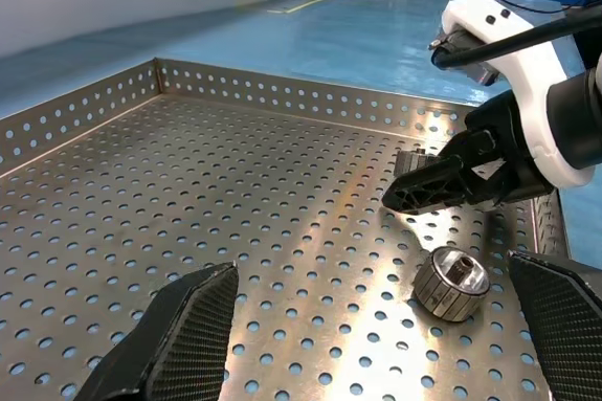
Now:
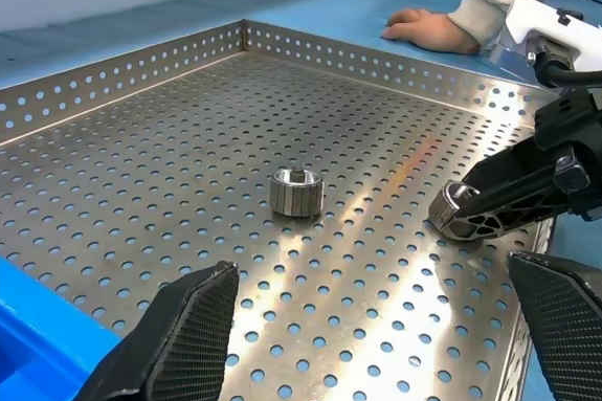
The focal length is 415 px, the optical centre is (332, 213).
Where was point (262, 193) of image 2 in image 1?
hidden
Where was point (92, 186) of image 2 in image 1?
out of view
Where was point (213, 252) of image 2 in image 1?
out of view
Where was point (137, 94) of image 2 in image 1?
[29, 165]
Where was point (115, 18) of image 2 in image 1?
[2, 66]
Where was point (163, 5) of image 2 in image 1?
[63, 46]
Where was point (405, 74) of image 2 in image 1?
[346, 106]
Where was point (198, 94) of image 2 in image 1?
[107, 156]
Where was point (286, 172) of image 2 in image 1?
hidden
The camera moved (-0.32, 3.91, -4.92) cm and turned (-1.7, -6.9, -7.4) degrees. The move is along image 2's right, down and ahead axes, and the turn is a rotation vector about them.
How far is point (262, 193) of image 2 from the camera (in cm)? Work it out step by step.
Same point in image 1: hidden, so can't triangulate
Depth ≈ 28.7 cm
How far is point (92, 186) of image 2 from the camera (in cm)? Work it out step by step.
Same point in image 1: out of view, so can't triangulate
Depth ≈ 27.9 cm
